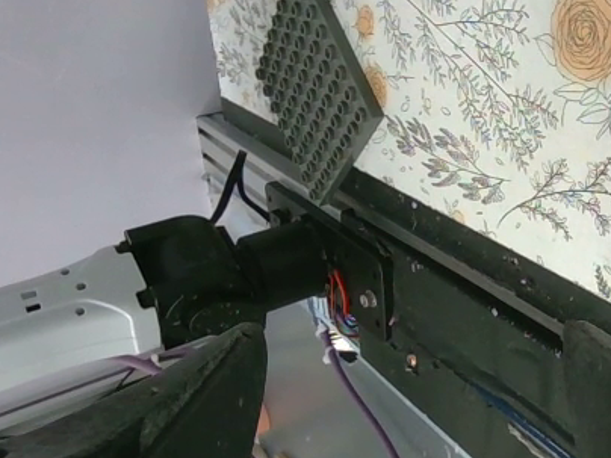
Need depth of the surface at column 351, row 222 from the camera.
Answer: 0.489 metres
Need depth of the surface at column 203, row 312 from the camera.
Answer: 0.467 metres
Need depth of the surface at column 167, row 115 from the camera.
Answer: 0.766 metres
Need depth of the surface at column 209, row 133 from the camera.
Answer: 0.749 metres
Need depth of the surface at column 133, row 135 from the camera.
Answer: 0.757 metres
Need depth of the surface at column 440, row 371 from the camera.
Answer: 0.422 metres
